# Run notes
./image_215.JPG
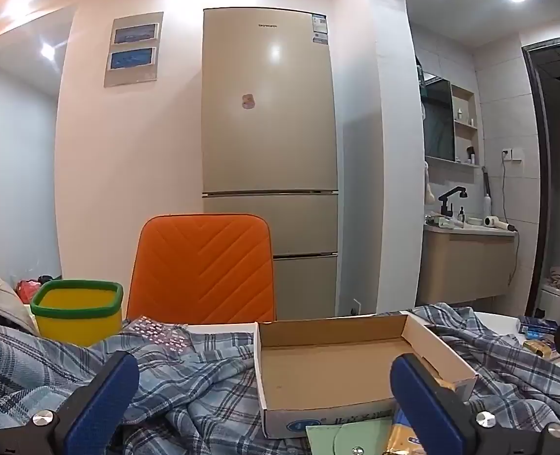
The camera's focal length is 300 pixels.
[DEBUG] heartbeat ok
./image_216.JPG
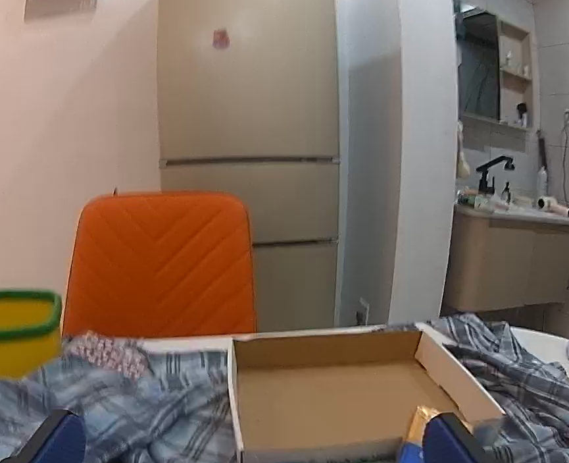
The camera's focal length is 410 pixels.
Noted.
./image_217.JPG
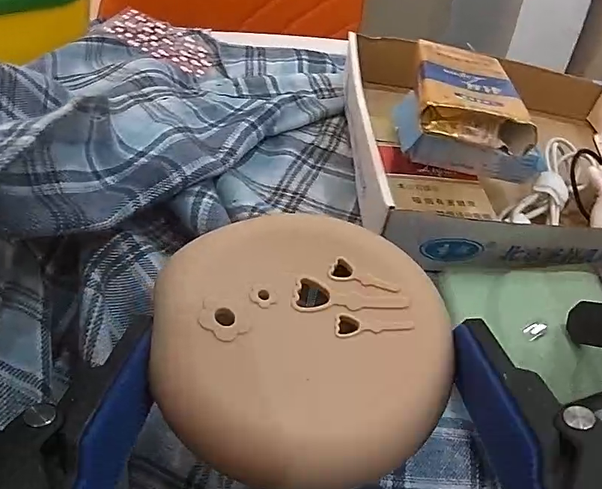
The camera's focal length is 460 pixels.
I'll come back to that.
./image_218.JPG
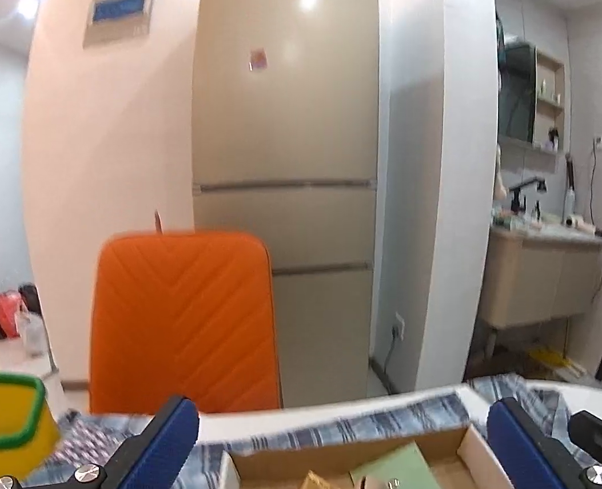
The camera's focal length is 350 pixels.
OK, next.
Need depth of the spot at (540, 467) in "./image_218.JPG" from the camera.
5.8 centimetres
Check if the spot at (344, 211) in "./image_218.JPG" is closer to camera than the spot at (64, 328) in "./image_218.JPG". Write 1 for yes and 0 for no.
1
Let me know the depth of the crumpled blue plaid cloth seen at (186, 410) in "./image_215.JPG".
23.7 centimetres
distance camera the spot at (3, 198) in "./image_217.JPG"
11.7 centimetres
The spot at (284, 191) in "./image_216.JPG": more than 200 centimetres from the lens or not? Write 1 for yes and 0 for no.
0
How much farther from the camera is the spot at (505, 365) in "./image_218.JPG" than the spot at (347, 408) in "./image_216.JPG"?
127.4 centimetres
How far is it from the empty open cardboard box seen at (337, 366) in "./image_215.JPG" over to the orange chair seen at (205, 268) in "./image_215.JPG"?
43.1 centimetres
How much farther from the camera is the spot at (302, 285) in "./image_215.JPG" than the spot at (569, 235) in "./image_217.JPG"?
97.2 centimetres
